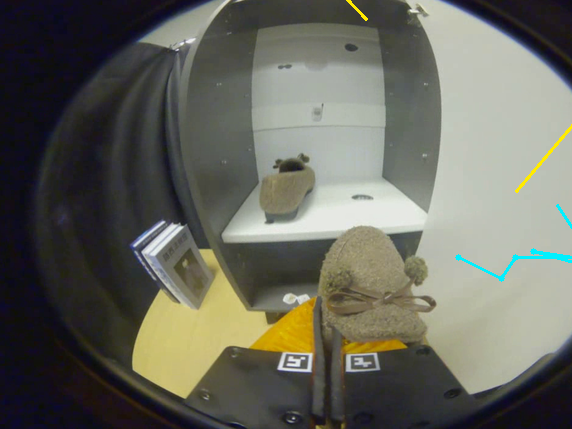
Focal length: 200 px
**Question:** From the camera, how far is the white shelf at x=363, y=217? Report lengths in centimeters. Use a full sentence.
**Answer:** The white shelf at x=363, y=217 is at a depth of 29.6cm.

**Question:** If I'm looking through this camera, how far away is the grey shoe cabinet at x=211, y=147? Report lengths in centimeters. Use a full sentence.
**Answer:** The depth of the grey shoe cabinet at x=211, y=147 is 26.5cm.

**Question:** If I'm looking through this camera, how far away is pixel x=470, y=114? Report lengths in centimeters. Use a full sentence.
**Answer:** The camera is separated from pixel x=470, y=114 by 12.1cm.

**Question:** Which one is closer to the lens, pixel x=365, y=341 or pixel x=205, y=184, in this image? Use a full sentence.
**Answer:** Looking at pixel x=365, y=341 and pixel x=205, y=184, the camera sits closer to pixel x=365, y=341.

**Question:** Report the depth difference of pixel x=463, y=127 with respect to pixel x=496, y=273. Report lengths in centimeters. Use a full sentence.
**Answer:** The offset in depth of pixel x=463, y=127 relative to pixel x=496, y=273 is 3.1cm.

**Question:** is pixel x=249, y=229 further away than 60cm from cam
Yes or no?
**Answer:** no

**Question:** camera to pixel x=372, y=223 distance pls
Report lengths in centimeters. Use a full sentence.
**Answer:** Judging by eye, pixel x=372, y=223 is 27.4cm from the camera.

